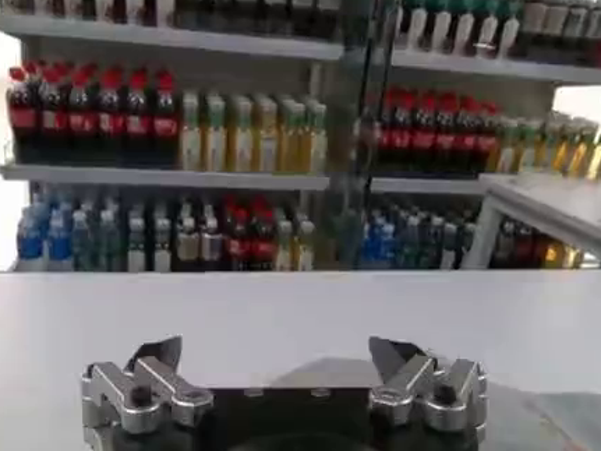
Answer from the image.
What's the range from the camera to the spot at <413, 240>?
Around 1.49 m
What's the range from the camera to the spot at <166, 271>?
Around 1.30 m
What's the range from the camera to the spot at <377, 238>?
Around 1.47 m
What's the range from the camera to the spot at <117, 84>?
Around 1.16 m
